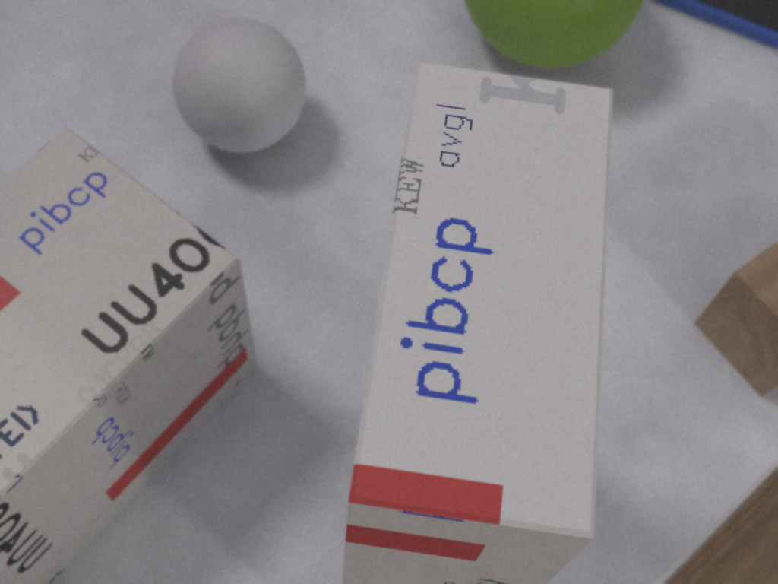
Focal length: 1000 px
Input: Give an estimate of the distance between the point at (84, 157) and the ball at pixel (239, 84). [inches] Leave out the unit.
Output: 2.9
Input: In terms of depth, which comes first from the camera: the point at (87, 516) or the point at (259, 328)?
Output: point at (87, 516)
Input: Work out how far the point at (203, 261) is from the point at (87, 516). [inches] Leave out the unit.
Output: 3.5
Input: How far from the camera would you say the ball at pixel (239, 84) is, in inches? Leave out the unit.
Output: 13.4
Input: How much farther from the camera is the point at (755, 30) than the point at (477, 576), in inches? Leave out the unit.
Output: 9.0
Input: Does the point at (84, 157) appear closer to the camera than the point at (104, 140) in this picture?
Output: yes
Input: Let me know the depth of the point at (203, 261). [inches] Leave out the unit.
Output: 10.7
